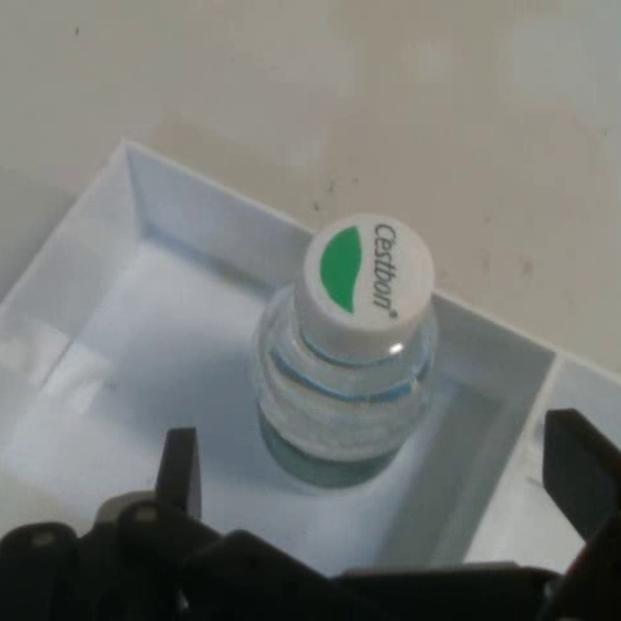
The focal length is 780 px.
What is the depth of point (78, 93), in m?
0.44
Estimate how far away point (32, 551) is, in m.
0.11
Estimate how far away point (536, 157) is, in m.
0.42
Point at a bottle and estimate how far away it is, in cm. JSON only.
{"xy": [346, 337], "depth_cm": 19.0}
